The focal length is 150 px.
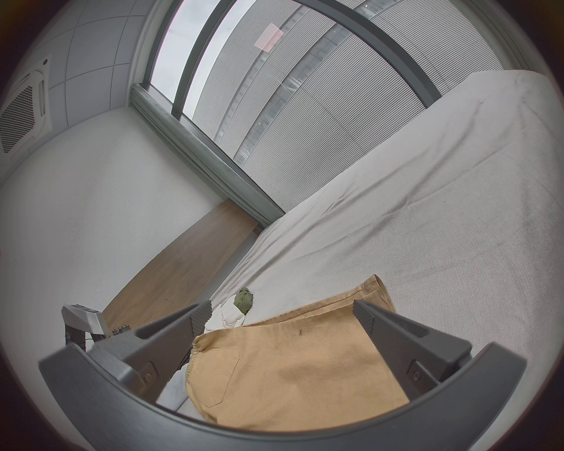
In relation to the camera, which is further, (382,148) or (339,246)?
(382,148)

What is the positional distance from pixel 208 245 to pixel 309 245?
3.019ft

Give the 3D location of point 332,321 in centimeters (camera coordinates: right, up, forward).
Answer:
(7.0, -12.9, 18.0)

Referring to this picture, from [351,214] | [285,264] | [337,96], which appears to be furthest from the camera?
[337,96]

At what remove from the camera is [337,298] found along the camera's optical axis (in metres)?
0.212

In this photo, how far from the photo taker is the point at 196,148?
1.154 m

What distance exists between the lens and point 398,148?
0.423 meters

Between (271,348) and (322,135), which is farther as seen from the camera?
(322,135)

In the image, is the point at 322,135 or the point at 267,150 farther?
the point at 267,150

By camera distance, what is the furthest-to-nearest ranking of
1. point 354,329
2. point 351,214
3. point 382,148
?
point 382,148 → point 351,214 → point 354,329

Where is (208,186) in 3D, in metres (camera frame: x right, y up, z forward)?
(-0.712, 0.391, 1.379)

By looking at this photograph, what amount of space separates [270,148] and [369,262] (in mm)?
1138

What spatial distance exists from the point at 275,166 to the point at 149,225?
1087mm

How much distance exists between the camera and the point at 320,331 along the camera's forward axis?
0.598 feet

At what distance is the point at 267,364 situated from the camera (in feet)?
0.619

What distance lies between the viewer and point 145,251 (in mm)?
824

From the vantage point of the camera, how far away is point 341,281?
0.783ft

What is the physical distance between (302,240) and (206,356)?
0.432 m

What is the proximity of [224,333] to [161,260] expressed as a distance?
2.908ft

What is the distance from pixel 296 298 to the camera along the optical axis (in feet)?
0.982

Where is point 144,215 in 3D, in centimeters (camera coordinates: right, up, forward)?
(-104.6, 8.0, 91.2)

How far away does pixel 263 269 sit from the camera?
1.929 ft

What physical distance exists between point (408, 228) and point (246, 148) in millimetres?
1311
